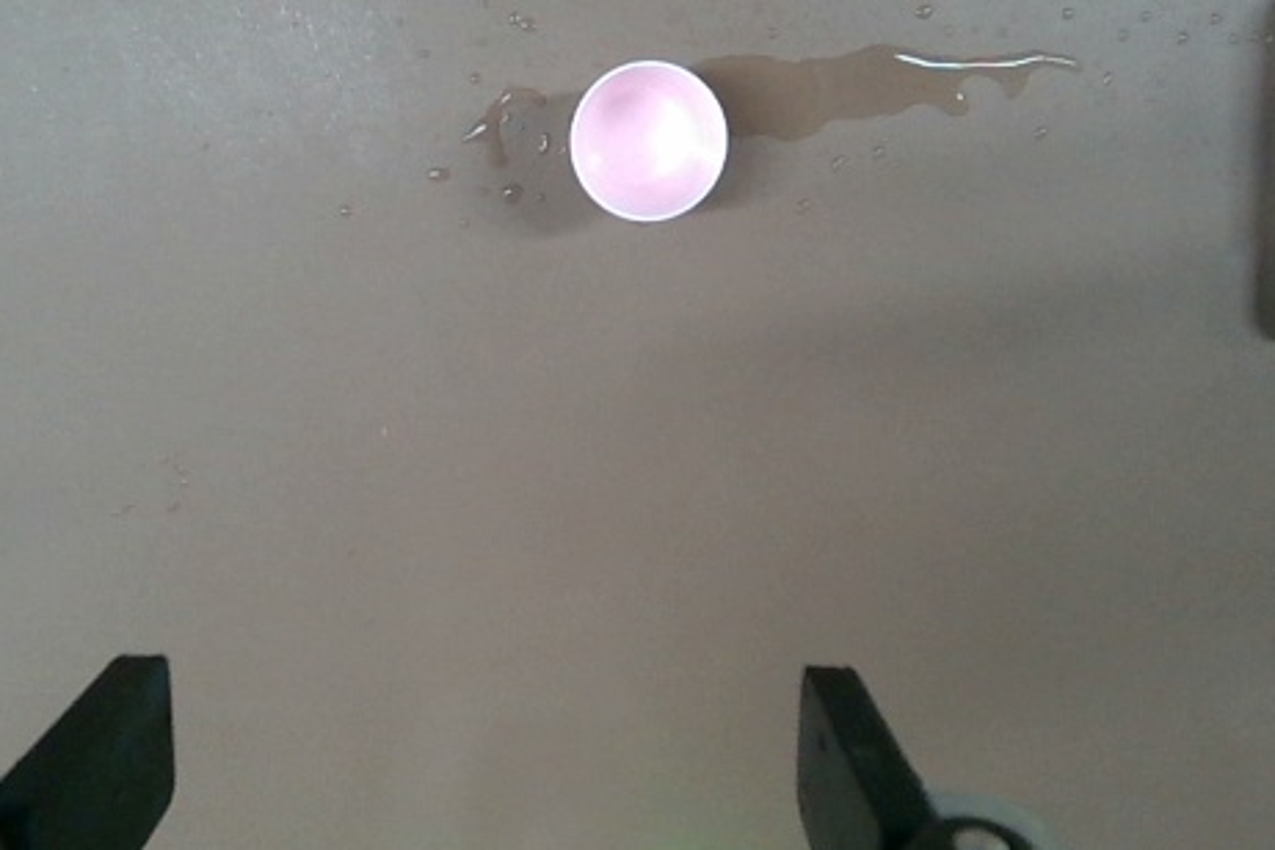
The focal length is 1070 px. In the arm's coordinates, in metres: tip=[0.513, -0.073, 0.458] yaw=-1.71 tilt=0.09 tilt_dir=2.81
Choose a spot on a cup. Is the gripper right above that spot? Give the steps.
Cup: pixel (649, 144)
Where the gripper would land: (550, 287)
Gap right in the picture ~ 0.054 m
Gap up in the picture ~ 0.081 m
Picture right, in the arm's axes = (cos(yaw), sin(yaw)) = (cos(-1.71), sin(-1.71)) = (-0.139, -0.990)
Picture up, in the arm's axes = (-sin(yaw), cos(yaw)) = (0.990, -0.139)
Move = gap right * picture right + gap up * picture up = 0.054 * (-0.139, -0.990) + 0.081 * (0.990, -0.139) = (0.073, -0.065) m
Goal = tip + move = (0.513, -0.073) + (0.073, -0.065) = (0.586, -0.138) m
Distance to move = sqrt(0.073**2 + (-0.065)**2) = 0.098 m
Lined up (within 0.02 m)? 0.098 >= 0.02, so no
